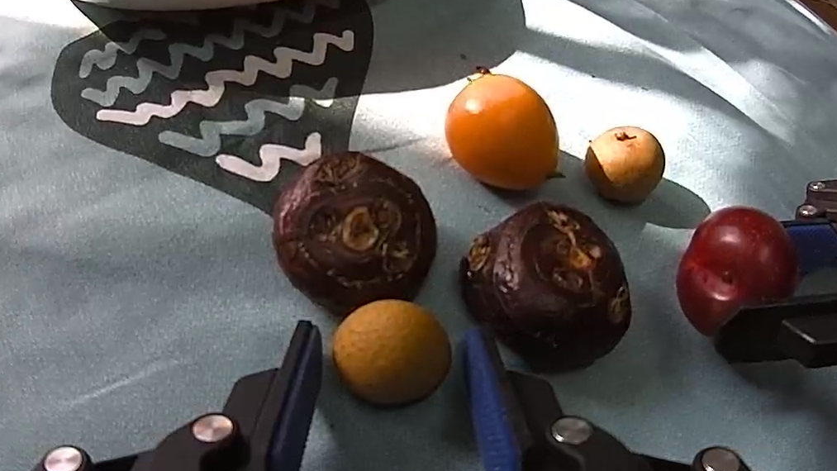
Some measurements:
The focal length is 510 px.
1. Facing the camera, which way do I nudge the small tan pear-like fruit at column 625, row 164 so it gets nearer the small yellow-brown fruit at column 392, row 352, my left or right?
Right
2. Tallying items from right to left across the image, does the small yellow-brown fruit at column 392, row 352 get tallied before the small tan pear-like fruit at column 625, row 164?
No
